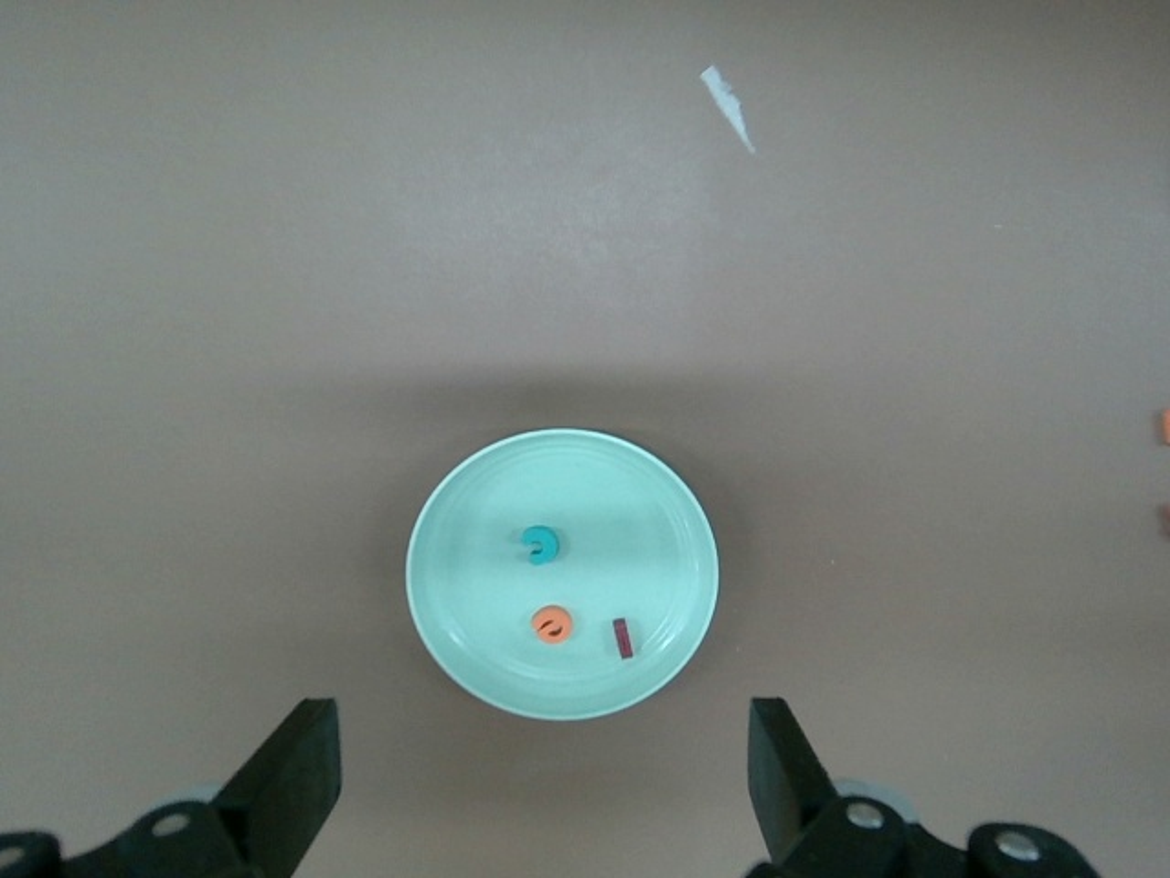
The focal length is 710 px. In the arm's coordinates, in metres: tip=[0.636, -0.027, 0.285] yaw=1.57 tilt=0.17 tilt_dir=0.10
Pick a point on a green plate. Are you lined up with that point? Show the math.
Green plate: pixel (571, 520)
Spot straight below the gripper: (565, 436)
Error right in the picture ≈ 0.002 m
Error up in the picture ≈ -0.059 m
Picture right, in the arm's axes = (cos(yaw), sin(yaw)) = (cos(1.57), sin(1.57)) = (0.001, 1.000)
Picture up, in the arm's axes = (-sin(yaw), cos(yaw)) = (-1.000, 0.001)
Move = error right × picture right + error up × picture up = 0.002 × (0.001, 1.000) + (-0.059) × (-1.000, 0.001) = (0.059, 0.002) m
Target = tip + move = (0.636, -0.027) + (0.059, 0.002) = (0.695, -0.025) m
Distance to move = √(0.059² + 0.002²) = 0.059 m
Lined up (within 0.02 m)? 0.059 ≥ 0.02, so no
